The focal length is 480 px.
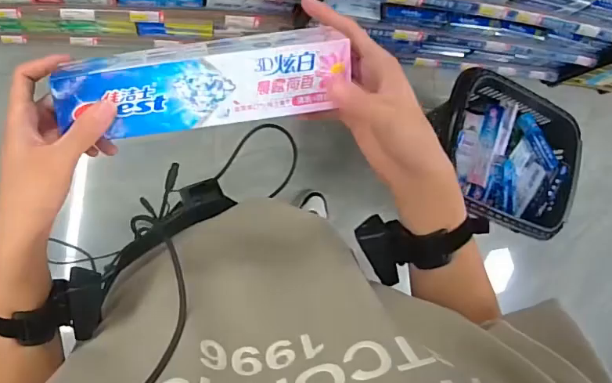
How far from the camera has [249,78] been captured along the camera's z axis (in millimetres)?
350

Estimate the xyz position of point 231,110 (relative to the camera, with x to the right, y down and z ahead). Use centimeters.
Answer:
(-5.7, -6.2, 36.0)

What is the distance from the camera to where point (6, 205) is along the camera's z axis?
1.034 ft

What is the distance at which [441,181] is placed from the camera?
1.348ft

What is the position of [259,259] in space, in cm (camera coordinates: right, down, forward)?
(-4.4, 6.7, 47.6)

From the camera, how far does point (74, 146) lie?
0.32 metres

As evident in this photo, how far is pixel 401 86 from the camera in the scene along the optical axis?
38.5cm

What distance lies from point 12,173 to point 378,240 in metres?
0.32

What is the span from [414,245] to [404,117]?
132 mm

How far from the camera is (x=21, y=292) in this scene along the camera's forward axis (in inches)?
13.20

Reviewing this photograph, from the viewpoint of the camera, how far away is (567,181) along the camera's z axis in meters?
1.38

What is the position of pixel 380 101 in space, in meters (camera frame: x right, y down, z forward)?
(0.058, -0.066, 0.362)

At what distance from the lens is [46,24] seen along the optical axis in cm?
117.7

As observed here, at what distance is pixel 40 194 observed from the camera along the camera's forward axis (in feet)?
1.05

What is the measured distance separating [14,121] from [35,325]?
0.578 ft
